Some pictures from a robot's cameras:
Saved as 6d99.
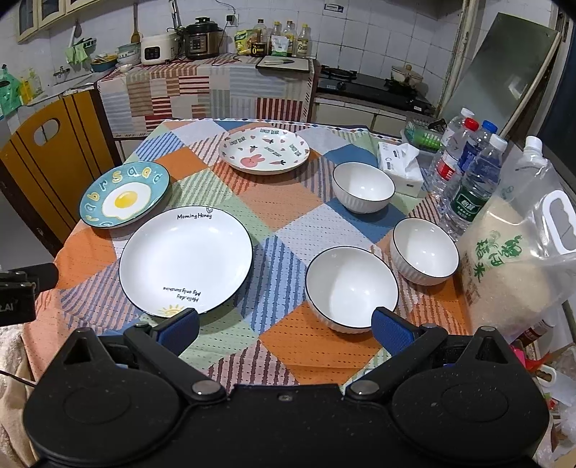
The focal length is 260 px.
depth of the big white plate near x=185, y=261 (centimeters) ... 39
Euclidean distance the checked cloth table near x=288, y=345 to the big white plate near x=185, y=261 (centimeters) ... 20
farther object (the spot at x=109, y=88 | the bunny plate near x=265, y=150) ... spot at x=109, y=88
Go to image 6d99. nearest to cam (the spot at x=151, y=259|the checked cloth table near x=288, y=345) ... checked cloth table near x=288, y=345
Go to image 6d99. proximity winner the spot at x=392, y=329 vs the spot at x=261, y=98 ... spot at x=392, y=329
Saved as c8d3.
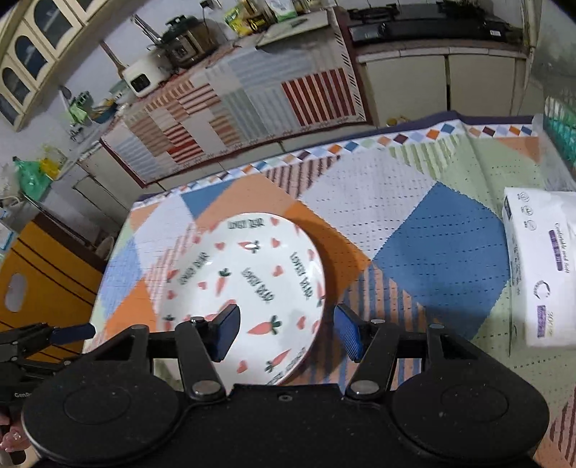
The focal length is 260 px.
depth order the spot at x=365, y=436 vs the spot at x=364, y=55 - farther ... spot at x=364, y=55
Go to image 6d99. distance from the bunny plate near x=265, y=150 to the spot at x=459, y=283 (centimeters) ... 50
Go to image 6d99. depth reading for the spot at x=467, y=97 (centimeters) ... 83
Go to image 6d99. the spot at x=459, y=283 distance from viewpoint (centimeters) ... 38
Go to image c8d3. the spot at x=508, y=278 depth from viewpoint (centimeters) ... 18
